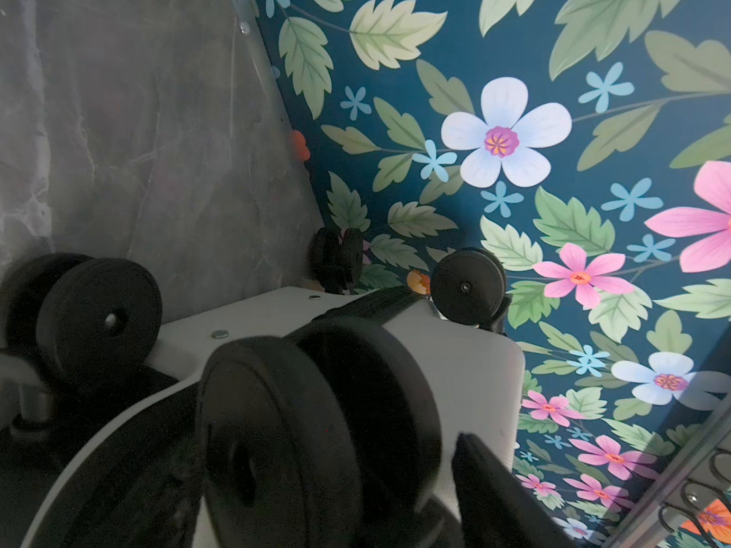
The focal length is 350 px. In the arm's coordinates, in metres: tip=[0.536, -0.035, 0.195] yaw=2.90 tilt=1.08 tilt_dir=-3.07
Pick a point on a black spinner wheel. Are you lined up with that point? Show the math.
Black spinner wheel: at (286, 443)
Spot straight below the gripper: (74, 351)
Error right in the image ~ -0.015 m (measured parallel to the ground, though from here the point appears right of the landing spot)
Error up in the image ~ 0.013 m (measured parallel to the ground, though from here the point appears below the landing spot)
Image right, in the arm's axes = (cos(yaw), sin(yaw)) = (cos(2.90), sin(2.90)) = (-0.971, 0.239)
Image up, in the arm's axes = (-sin(yaw), cos(yaw)) = (-0.239, -0.971)
Move = error right * image right + error up * image up = -0.015 * (-0.971, 0.239) + 0.013 * (-0.239, -0.971) = (0.011, -0.016) m
New position = tip + move = (0.536, -0.035) + (0.011, -0.016) = (0.547, -0.051) m
Length of the move = sqrt(0.011**2 + (-0.016)**2) = 0.019 m
Lined up (within 0.02 m)? 0.019 < 0.02, so yes
